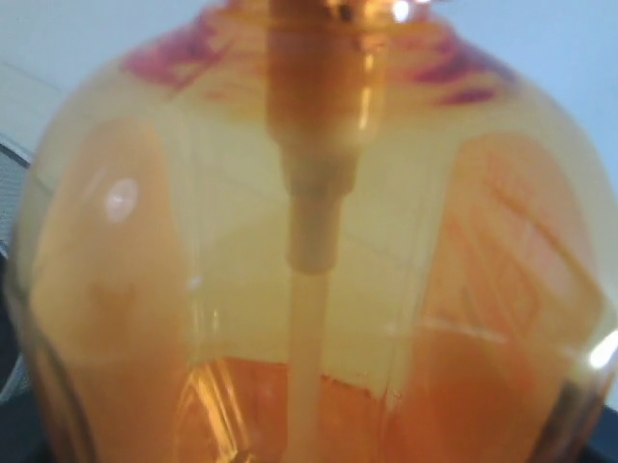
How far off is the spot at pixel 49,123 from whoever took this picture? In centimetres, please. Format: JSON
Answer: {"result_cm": 39.4}
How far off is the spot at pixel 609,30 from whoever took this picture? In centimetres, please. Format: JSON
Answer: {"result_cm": 38.3}
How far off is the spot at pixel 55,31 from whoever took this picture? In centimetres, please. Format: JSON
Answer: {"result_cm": 43.3}
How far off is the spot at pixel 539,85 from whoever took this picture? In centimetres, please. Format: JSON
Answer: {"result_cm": 40.7}
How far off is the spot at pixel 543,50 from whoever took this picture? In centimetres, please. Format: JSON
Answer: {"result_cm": 39.6}
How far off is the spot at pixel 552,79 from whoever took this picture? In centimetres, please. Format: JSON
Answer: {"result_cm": 40.4}
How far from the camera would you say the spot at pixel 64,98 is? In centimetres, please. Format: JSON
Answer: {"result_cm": 43.9}
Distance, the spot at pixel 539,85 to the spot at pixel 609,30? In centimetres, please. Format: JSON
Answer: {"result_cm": 6.4}
